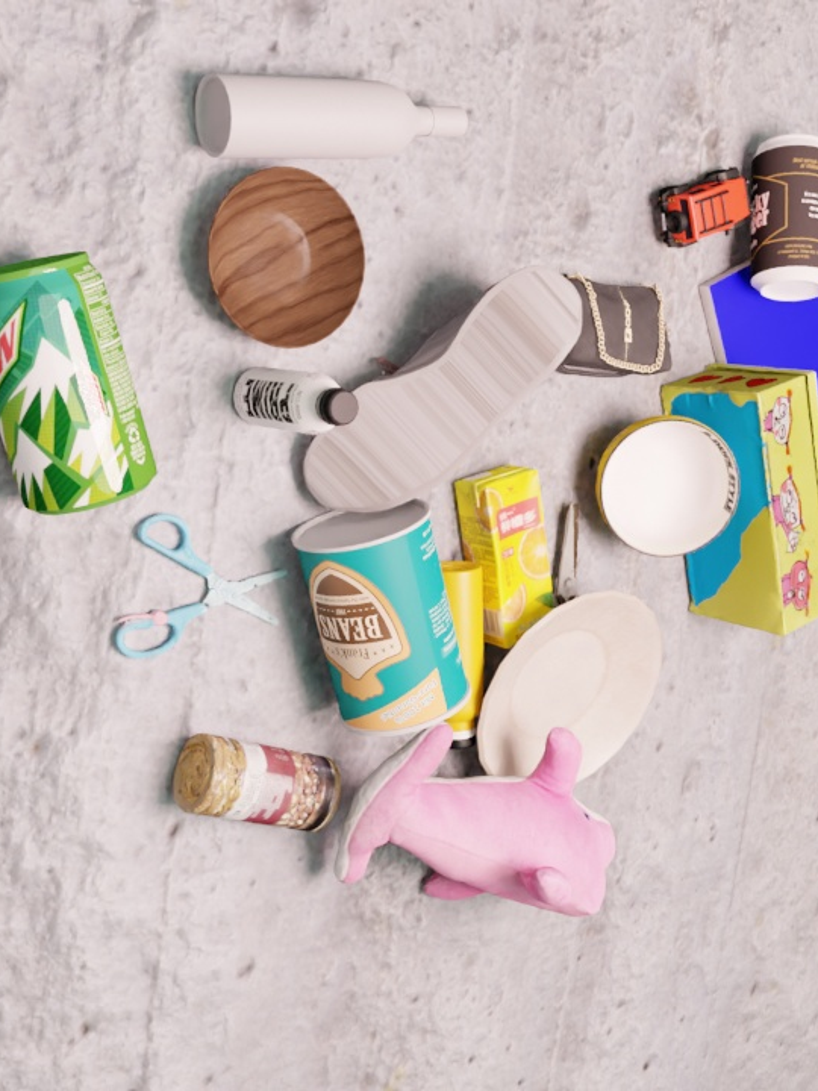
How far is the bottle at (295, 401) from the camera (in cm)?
92.1
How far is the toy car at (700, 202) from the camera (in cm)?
117.3
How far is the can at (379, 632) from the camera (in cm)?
100.0
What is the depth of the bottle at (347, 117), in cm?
94.5
